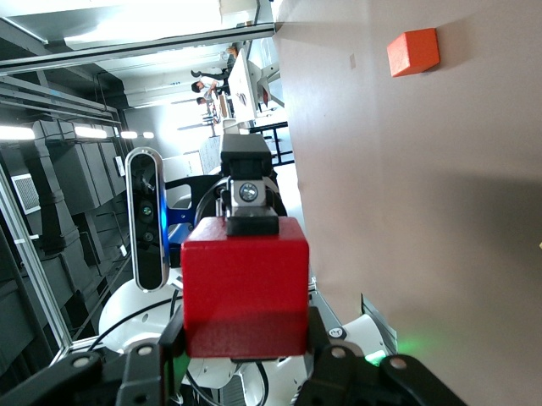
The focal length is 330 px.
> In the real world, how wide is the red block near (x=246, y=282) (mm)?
The red block near (x=246, y=282): about 49 millimetres.
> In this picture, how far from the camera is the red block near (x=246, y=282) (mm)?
That's 129 millimetres.
